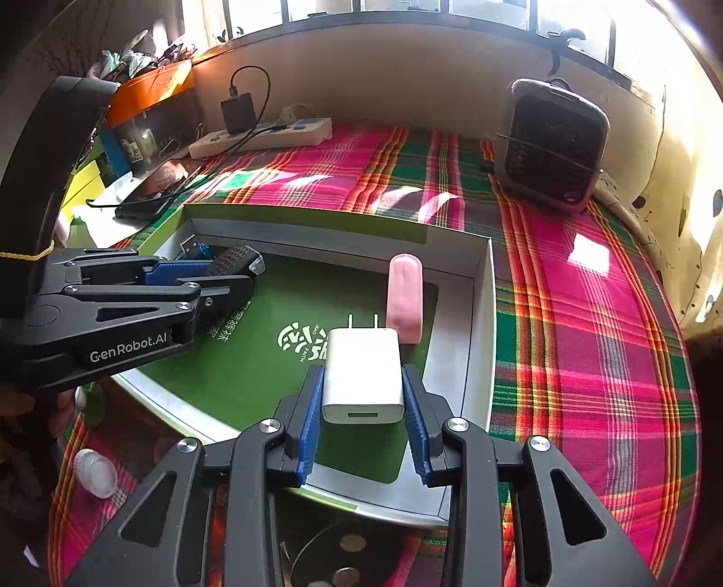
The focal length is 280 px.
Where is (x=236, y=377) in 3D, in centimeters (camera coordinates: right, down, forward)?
(-6.7, 4.0, 13.7)

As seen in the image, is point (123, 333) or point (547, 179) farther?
point (547, 179)

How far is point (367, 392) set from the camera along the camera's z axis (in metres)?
0.104

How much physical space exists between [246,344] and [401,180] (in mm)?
219

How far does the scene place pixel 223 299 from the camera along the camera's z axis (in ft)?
0.467

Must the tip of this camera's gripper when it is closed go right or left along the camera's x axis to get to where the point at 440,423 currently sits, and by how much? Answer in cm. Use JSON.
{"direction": "right", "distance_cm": 2.4}

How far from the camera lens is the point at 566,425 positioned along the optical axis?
0.109 m

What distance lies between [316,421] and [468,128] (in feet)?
1.524

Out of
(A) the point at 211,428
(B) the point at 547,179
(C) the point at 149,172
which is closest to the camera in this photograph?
(A) the point at 211,428

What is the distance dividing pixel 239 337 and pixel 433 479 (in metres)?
0.130

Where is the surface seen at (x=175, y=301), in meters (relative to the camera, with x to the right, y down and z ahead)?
(-0.080, -0.001, 0.103)

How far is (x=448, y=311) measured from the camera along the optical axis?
0.158 metres

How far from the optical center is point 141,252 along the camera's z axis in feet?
0.543

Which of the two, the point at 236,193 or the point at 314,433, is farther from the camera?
the point at 236,193

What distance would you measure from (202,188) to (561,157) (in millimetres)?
410

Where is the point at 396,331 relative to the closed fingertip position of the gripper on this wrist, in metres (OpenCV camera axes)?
(0.017, -0.023, 0.002)

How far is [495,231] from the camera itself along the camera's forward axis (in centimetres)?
21.1

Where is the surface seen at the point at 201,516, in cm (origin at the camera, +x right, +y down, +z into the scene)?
(-4.2, 5.6, 4.8)

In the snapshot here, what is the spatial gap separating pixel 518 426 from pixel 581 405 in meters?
0.048

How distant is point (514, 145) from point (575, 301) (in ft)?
0.543

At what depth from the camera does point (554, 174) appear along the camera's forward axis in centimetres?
20.7

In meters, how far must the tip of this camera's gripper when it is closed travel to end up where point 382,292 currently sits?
0.060

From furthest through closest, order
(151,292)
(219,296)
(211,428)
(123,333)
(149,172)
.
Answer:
1. (149,172)
2. (219,296)
3. (211,428)
4. (151,292)
5. (123,333)

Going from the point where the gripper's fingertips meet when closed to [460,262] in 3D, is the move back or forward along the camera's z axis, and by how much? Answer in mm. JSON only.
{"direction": "forward", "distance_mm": 35}

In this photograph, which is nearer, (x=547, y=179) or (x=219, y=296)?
(x=219, y=296)

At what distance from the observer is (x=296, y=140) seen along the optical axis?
343 mm

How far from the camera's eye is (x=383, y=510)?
93 millimetres
